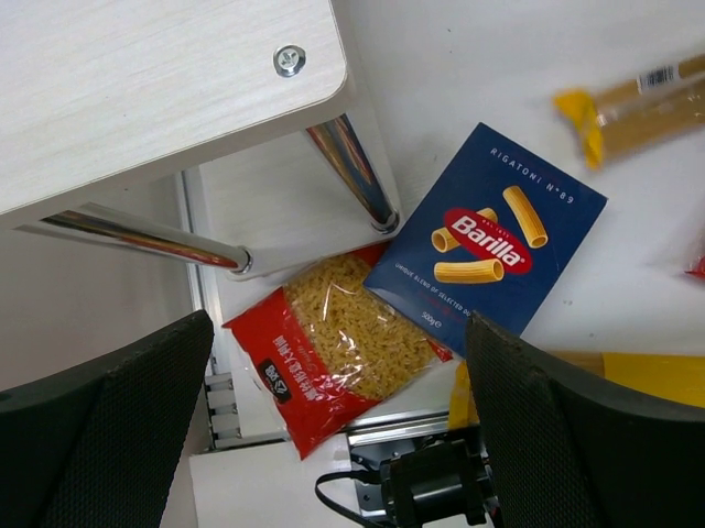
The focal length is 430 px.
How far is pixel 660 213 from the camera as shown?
44.1 cm

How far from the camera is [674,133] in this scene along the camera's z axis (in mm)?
445

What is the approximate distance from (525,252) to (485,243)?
37 mm

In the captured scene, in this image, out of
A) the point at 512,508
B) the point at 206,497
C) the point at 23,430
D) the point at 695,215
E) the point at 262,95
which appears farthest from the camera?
the point at 206,497

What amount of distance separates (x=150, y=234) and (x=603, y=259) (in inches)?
16.87

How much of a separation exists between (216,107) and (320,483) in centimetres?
40.0

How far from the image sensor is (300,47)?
15.2cm

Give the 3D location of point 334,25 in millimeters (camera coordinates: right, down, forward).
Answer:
(-6, -85, 150)

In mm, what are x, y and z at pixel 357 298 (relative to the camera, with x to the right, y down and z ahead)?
(5, 32, 458)

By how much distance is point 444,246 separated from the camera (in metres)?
0.386

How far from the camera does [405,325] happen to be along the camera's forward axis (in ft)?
1.490

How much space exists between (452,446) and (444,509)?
0.168ft

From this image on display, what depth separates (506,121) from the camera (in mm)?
480

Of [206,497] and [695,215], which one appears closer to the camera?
[695,215]

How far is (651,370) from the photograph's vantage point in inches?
16.17

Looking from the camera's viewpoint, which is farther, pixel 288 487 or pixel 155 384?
pixel 288 487

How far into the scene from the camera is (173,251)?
0.326 meters
